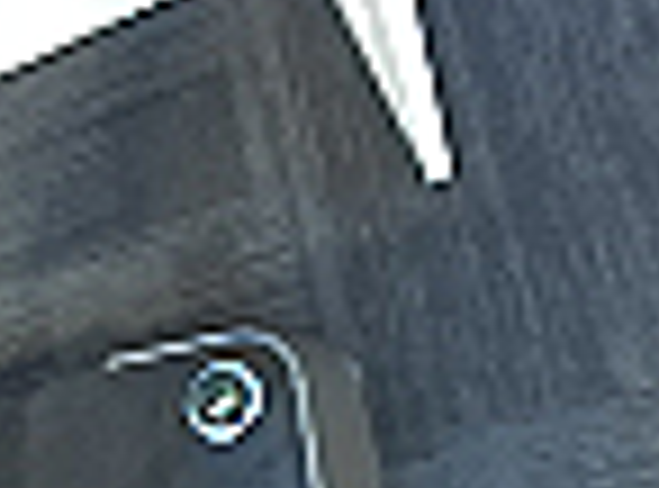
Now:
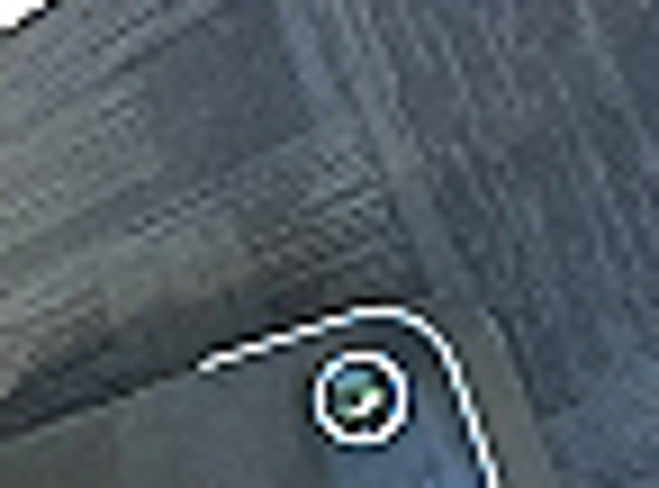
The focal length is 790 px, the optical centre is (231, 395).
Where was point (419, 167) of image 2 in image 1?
[331, 238]
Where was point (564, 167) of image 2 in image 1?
[445, 255]
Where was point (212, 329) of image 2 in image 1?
hidden
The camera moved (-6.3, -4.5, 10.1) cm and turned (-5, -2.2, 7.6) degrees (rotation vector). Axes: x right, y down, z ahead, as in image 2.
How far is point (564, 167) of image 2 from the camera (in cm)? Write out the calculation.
Same point in image 1: (445, 255)
Lens distortion: small
Corrected for the turn = (445, 255) rotated by (5, 2.2, -7.6) degrees = (457, 151)
Disparity in x = 457 - 564 = -107 px
Pixels from centre = 457 - 231 = 226 px
Depth = (focal length * move right - pixels from centre * move ahead) / disparity = (790 * (-6.3) - 226 * 10.1) / (-107) = (-4977 - 2282.6) / (-107) = -7259.6 / (-107) = 67.8 cm
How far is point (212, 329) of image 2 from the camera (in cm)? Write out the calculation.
Same point in image 1: hidden, so can't triangulate
Estimated depth ~ 80.2 cm
